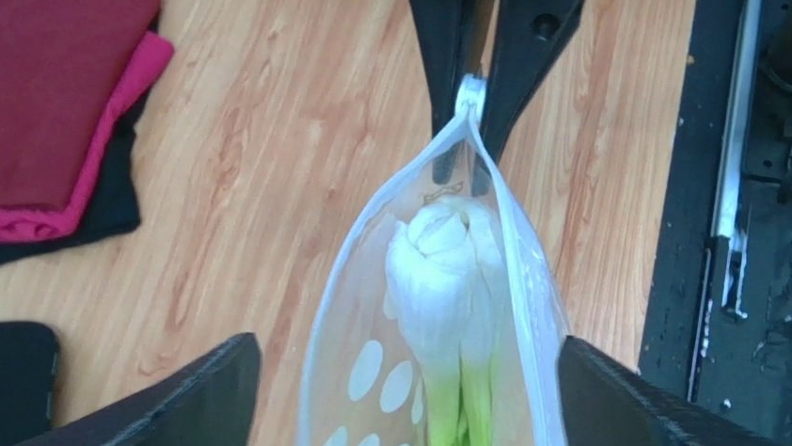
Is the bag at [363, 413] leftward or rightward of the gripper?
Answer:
Confirmed: left.
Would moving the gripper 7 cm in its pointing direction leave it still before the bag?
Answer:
No
